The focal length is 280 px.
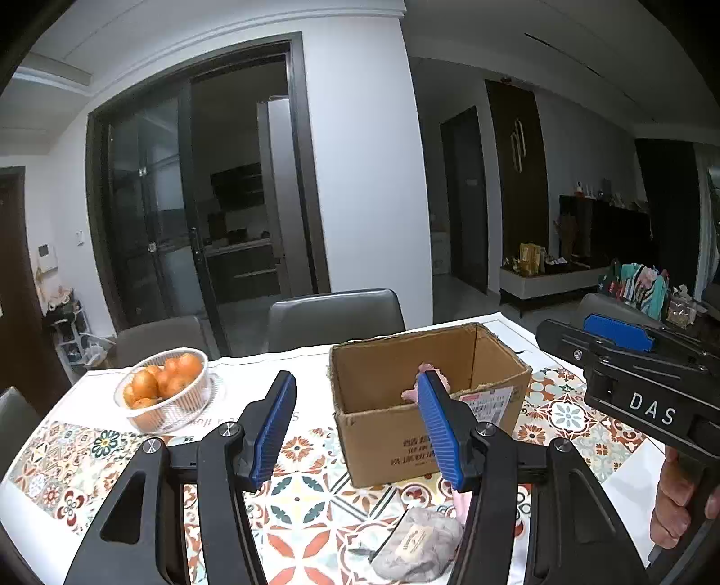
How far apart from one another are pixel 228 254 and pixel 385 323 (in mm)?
2995

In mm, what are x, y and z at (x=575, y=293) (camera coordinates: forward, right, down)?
(2265, 2325, -134)

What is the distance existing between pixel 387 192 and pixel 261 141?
2.782ft

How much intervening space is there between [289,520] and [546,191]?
3.148 meters

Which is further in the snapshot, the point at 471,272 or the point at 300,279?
the point at 471,272

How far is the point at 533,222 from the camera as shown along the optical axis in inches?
89.97

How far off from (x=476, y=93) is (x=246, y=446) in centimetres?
314.4

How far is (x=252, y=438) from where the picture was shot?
7.7 centimetres

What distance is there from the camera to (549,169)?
6.910 ft

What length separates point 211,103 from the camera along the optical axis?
1934 millimetres

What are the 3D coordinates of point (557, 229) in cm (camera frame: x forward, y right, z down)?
(221.5, 206.1, -78.5)

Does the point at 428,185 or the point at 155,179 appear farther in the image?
the point at 428,185

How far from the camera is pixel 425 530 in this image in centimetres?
22.1

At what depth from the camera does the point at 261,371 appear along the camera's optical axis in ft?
2.024

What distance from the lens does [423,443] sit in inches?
11.18

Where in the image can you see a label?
(416, 547)

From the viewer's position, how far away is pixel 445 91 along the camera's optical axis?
2.308 meters

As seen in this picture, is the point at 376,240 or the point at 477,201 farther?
the point at 477,201

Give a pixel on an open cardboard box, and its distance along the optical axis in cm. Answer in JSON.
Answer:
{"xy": [405, 432], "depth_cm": 27.2}
